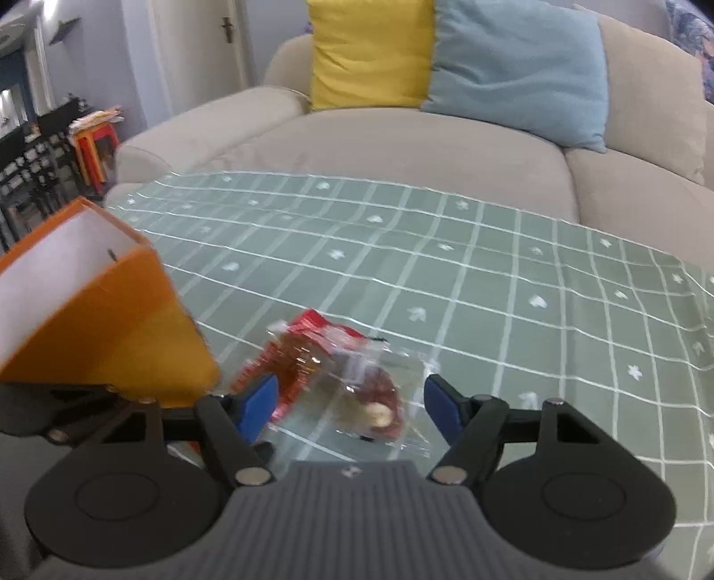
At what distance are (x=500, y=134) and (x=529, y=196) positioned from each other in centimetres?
25.4

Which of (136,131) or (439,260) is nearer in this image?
(439,260)

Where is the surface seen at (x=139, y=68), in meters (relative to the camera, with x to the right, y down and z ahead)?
(-1.373, -1.495, 1.430)

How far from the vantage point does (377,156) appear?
1.602ft

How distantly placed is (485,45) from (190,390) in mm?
827

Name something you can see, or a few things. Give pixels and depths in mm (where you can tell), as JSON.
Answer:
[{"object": "orange box", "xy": [89, 312], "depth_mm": 124}, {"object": "round snack", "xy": [379, 402]}, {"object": "red packet", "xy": [308, 348]}]

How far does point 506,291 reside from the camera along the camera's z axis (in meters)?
0.263

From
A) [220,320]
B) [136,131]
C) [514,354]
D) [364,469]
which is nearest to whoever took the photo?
[364,469]

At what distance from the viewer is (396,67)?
0.713 metres

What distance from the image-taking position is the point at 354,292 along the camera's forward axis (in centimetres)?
27.9

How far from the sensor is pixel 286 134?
65.1 centimetres

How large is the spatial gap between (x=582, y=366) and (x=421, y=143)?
1.480 ft

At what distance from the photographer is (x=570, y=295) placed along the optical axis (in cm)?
25.3

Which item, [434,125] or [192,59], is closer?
[434,125]

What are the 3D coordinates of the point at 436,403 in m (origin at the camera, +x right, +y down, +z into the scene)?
(0.030, 0.037, 0.114)

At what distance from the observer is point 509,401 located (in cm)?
19.0

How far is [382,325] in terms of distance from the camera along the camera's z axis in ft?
0.815

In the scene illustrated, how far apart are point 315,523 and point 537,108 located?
77.4 centimetres
